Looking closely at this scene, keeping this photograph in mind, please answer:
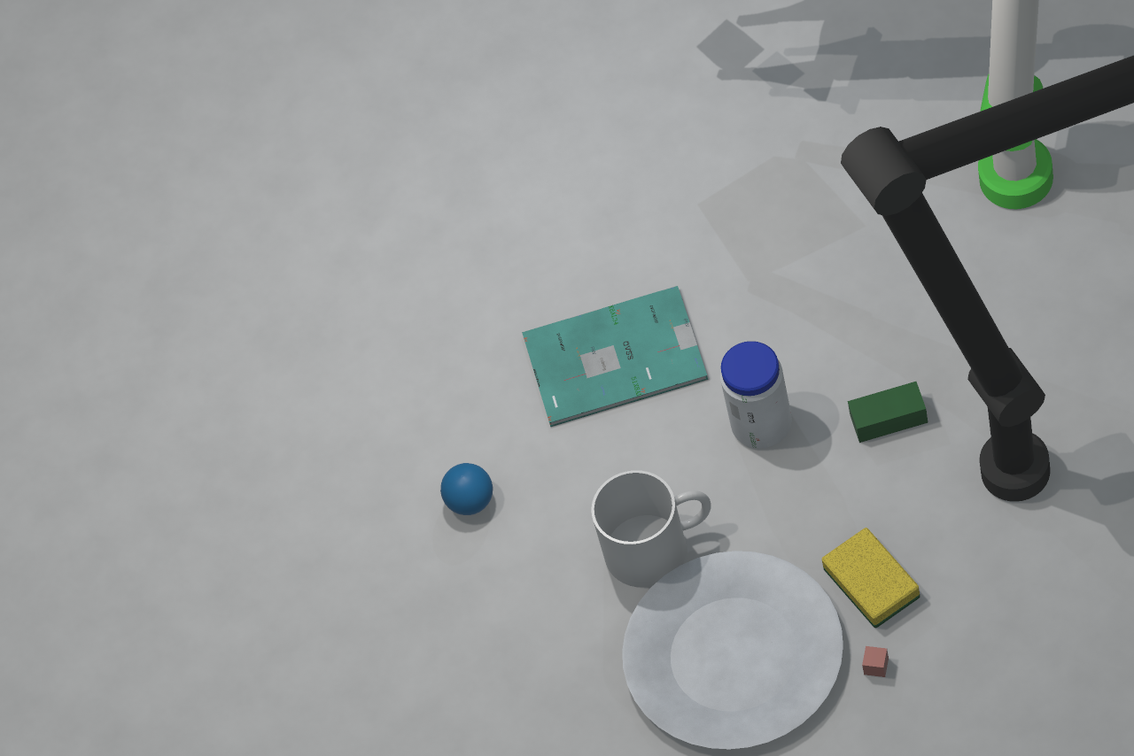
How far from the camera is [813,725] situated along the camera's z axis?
425.2cm

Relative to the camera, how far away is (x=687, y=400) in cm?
447.7

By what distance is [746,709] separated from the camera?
4269 millimetres

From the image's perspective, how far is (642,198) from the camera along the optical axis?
15.163 feet

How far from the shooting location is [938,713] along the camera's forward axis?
423.9cm

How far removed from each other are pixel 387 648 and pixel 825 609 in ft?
1.54

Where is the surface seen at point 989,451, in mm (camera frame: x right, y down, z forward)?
(449, 78, 4349)

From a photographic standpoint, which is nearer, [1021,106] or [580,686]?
[1021,106]

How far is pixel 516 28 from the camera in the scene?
15.649ft

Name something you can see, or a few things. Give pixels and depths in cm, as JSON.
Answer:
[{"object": "jar", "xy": [756, 395], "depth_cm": 433.9}, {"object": "cube", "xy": [875, 661], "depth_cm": 425.4}]

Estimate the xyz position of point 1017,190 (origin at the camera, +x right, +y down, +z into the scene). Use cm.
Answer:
(49.7, -20.7, 451.2)

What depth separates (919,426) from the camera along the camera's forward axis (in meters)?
4.42

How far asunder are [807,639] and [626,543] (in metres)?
0.22

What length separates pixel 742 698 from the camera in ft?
14.03

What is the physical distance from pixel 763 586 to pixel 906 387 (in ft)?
0.90

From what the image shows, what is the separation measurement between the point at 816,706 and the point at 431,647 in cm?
42.4

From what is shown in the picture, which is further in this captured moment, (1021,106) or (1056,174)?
(1056,174)
